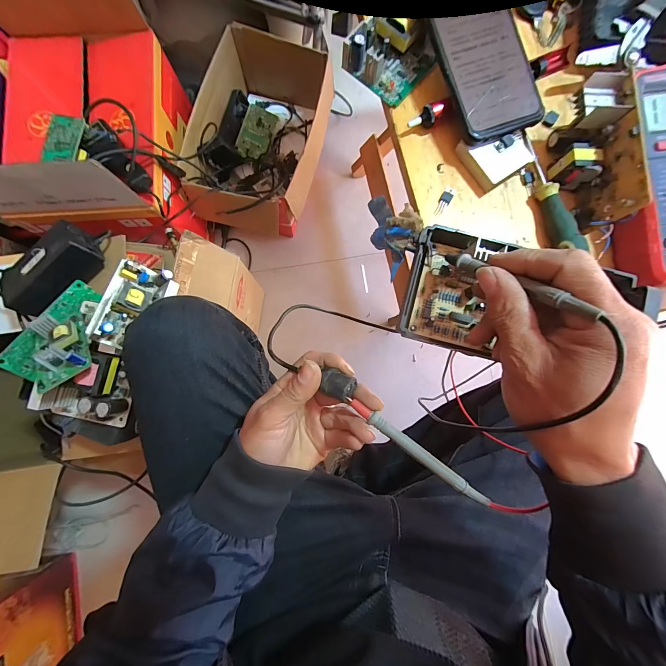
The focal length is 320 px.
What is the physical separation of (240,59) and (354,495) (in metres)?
1.01

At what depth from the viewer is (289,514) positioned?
1.116 ft

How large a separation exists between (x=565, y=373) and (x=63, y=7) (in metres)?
0.95

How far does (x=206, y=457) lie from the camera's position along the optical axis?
311 mm

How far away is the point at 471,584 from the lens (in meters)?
0.37

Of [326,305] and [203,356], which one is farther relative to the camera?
[326,305]

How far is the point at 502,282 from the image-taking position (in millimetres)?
196

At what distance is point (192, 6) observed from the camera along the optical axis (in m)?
0.90

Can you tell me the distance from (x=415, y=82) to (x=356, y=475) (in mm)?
595

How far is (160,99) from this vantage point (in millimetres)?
641

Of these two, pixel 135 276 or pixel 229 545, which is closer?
pixel 229 545

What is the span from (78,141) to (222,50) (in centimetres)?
41.3

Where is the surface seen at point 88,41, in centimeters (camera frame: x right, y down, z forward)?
(-49.0, -58.2, 63.1)

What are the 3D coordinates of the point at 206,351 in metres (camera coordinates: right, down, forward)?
(-0.127, 0.019, 0.315)

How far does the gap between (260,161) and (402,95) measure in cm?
57.8

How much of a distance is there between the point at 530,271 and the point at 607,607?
20.8 cm

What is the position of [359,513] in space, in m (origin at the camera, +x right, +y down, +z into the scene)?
(0.031, 0.211, 0.370)

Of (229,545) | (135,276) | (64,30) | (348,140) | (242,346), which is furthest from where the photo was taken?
(348,140)

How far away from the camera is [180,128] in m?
0.72

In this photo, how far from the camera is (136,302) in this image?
1.336ft

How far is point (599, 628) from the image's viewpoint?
19.6cm

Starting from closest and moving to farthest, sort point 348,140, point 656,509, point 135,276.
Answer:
point 656,509, point 135,276, point 348,140
